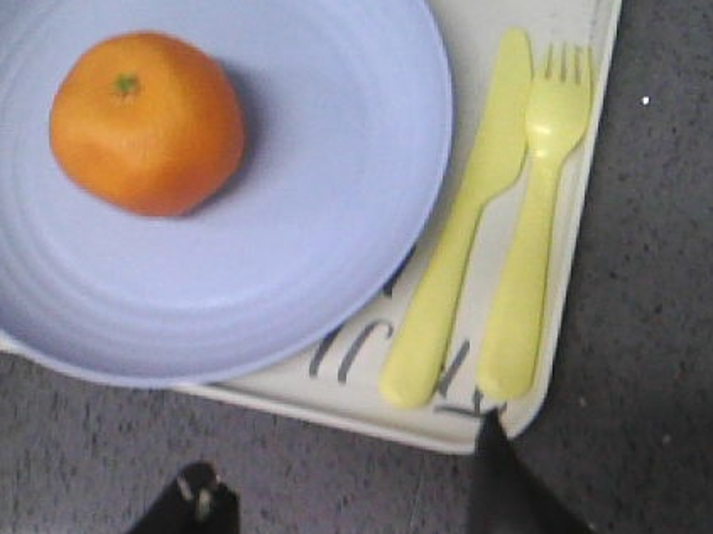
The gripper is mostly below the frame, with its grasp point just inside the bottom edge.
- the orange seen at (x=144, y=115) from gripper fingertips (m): 0.218
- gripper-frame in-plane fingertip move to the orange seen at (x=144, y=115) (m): left 0.072, up 0.025
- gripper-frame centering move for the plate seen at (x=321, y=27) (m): left 0.010, up 0.050
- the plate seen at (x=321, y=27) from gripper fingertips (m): 0.296
